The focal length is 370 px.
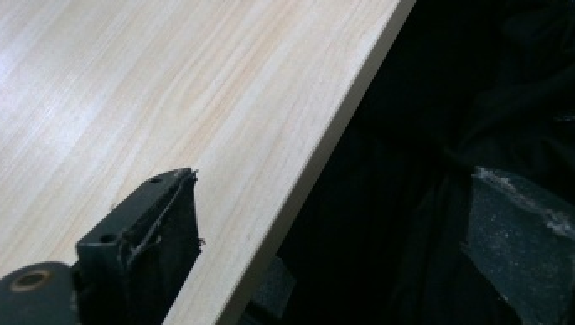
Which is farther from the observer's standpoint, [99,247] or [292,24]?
[292,24]

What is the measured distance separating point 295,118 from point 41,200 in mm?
121

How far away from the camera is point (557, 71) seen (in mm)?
198

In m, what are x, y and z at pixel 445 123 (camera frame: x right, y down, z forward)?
(0.096, -0.024, 0.218)

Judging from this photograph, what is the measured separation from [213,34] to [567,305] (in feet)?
0.541

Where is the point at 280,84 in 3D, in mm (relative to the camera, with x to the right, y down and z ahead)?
(-3, -32, 150)

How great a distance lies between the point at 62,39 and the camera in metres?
0.210

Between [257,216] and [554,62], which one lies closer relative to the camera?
[257,216]

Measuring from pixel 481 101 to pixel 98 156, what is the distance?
21.0 centimetres

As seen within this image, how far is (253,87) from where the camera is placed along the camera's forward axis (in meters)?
0.154

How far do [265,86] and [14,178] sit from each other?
0.129m

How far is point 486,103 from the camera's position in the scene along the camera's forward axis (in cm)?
21.0

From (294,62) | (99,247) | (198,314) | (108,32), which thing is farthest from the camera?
(108,32)

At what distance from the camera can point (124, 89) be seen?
0.584ft

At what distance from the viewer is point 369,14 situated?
15.1 centimetres

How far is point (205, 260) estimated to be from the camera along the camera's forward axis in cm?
13.0

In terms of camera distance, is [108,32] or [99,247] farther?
[108,32]

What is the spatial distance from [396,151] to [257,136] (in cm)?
11.1

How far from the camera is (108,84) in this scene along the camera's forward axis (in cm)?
18.3

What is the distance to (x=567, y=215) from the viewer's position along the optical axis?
65 millimetres

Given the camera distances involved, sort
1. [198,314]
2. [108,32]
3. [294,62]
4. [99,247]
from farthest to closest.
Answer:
[108,32] → [294,62] → [198,314] → [99,247]

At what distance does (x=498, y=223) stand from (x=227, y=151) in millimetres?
99

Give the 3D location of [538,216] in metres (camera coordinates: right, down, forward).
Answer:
(0.048, 0.010, 0.068)
